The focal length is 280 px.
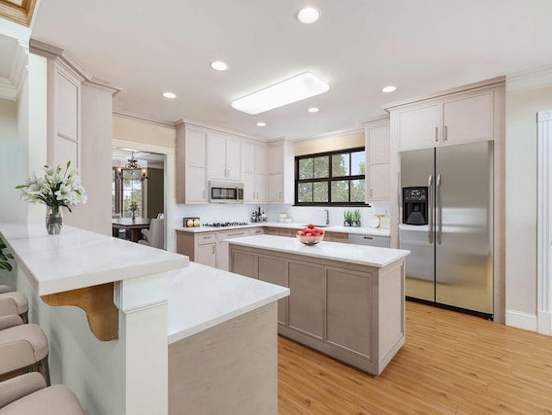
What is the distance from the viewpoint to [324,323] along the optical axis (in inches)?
92.5

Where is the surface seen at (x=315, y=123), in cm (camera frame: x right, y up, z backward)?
(67, 140, -463)

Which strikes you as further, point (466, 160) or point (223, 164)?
point (223, 164)

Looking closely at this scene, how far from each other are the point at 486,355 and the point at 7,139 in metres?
4.95

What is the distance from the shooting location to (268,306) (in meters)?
1.27

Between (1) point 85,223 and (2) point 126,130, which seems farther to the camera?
(2) point 126,130

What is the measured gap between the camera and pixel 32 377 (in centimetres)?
110

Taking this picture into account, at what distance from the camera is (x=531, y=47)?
2282 millimetres

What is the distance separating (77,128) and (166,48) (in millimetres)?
1249

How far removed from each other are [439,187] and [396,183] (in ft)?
1.79

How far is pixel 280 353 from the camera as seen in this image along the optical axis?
2398 mm

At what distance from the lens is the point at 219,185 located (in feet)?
16.3

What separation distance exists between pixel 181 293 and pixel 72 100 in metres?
2.53

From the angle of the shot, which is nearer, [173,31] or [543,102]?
[173,31]

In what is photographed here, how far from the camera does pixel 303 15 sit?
1.89m

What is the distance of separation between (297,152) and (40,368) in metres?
5.10

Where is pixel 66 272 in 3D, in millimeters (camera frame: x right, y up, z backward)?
(-483, -150, -649)

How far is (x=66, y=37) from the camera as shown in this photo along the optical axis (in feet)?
7.21

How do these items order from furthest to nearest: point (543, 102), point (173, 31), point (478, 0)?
1. point (543, 102)
2. point (173, 31)
3. point (478, 0)

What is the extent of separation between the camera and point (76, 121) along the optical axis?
2.74 metres

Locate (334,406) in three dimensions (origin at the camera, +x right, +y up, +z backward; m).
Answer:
(0.37, -1.27, -1.76)

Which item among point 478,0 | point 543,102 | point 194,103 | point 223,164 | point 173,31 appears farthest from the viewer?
point 223,164

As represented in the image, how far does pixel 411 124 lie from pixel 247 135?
301cm
